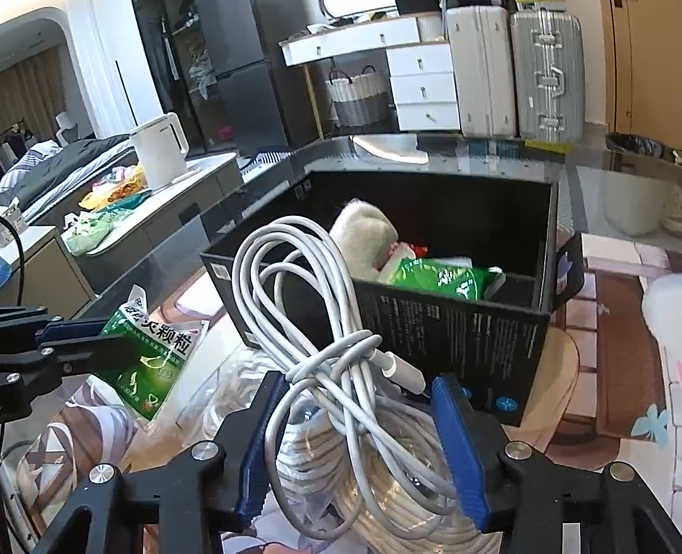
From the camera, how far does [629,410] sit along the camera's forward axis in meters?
0.14

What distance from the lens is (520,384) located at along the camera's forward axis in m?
0.14

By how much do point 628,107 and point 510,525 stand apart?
256.6cm

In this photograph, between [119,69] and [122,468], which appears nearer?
[122,468]

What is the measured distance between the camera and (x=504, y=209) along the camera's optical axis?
226mm

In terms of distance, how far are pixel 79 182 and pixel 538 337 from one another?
7.195 feet

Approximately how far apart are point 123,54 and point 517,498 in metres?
4.05

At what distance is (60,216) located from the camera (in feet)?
4.83

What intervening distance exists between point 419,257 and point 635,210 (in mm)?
275

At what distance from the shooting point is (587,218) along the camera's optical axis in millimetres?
303

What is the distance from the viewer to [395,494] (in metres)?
0.12

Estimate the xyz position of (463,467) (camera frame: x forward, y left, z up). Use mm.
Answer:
(75, -29, -45)

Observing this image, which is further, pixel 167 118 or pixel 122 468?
pixel 167 118

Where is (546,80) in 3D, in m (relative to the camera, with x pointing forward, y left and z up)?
(1.460, -1.035, 1.031)

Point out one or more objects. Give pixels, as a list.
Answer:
- white cable (319, 331)

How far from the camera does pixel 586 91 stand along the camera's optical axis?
1675 mm

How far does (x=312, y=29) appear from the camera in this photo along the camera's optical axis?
1.95 meters

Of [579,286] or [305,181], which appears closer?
[579,286]
